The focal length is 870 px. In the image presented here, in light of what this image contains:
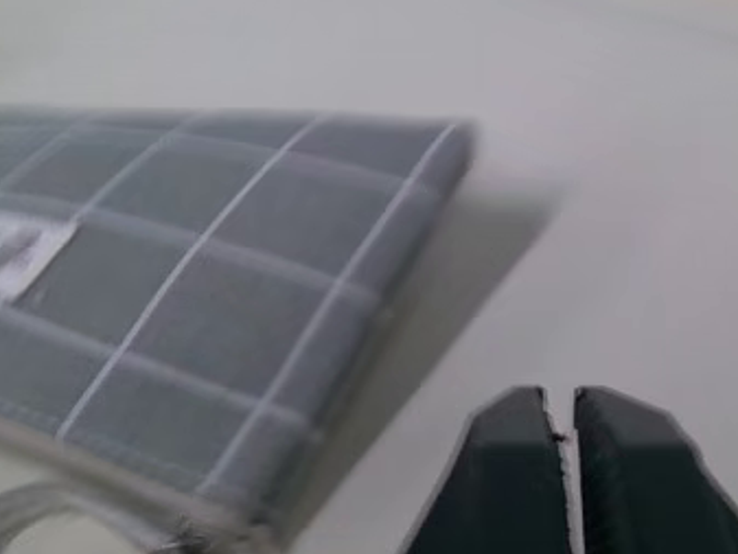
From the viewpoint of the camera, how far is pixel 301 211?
0.22 meters

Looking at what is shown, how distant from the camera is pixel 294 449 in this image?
0.580 ft

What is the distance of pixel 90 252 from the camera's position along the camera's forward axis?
22.5 cm

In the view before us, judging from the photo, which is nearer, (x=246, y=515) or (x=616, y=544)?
(x=616, y=544)

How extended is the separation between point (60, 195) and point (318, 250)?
83mm

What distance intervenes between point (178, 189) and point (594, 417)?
0.17m

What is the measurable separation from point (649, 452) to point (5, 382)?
16.5 cm

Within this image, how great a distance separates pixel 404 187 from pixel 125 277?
2.79 inches

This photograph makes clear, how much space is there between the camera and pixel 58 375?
0.20 meters

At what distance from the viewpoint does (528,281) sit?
0.717ft

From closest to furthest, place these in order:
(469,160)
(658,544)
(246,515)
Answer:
(658,544)
(246,515)
(469,160)

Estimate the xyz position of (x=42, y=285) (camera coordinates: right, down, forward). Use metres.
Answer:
(-0.078, 0.003, 0.221)

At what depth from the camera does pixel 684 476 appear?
7.0 centimetres

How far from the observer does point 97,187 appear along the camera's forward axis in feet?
0.81

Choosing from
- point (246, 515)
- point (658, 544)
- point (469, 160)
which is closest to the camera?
point (658, 544)

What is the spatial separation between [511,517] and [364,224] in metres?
0.15

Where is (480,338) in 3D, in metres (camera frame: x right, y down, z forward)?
(0.027, 0.015, 0.205)

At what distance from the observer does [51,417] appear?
191 millimetres

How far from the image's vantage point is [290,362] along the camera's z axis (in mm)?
188

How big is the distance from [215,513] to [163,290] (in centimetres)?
6.2

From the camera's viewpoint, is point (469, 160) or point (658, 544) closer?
point (658, 544)

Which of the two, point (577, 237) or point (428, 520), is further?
point (577, 237)

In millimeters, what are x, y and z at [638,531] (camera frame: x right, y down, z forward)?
(21, 20, 65)
